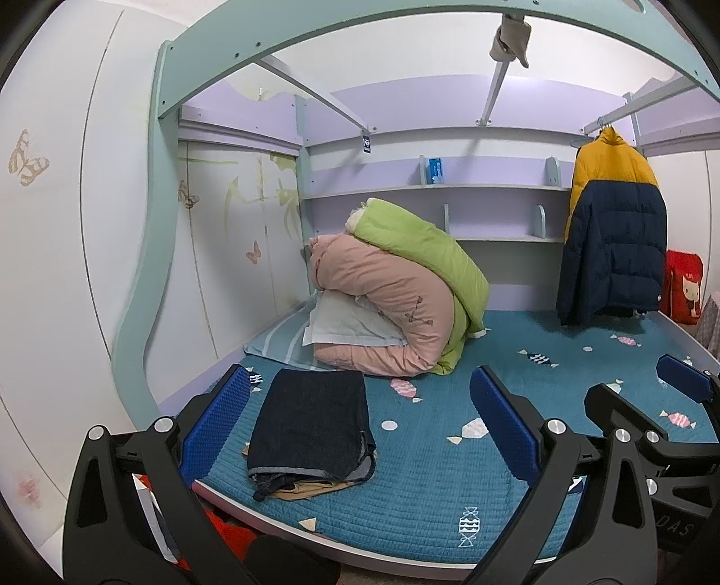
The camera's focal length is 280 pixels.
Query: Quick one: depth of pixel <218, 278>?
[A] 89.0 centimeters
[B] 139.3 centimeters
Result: A
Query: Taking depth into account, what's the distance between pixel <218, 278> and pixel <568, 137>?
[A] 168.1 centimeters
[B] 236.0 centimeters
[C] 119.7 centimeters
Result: A
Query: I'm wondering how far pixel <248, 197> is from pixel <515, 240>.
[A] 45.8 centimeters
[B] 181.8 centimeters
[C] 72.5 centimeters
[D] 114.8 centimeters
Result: D
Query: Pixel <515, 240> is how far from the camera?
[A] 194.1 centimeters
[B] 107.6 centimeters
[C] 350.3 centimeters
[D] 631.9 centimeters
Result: B
